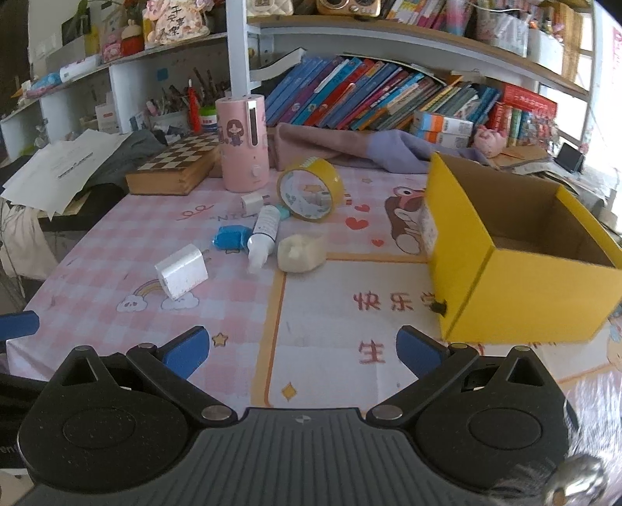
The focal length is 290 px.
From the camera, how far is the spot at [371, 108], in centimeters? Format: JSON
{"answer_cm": 64.2}
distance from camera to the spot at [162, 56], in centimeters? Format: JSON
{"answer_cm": 74.5}
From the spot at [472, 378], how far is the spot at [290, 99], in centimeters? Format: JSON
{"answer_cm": 73.0}
